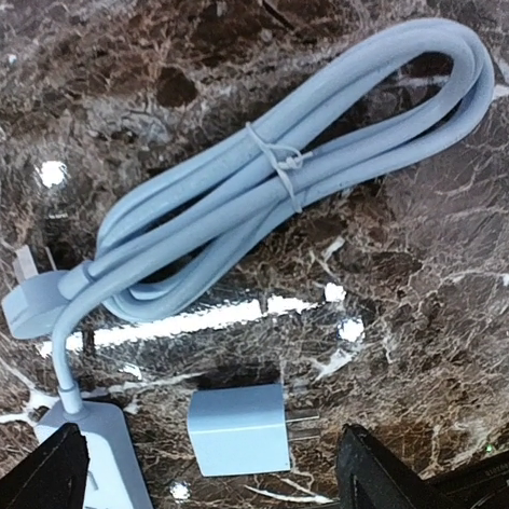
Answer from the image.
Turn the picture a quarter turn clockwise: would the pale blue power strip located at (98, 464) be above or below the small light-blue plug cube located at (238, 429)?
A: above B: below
A
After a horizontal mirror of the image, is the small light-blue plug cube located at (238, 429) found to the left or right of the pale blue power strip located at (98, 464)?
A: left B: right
A
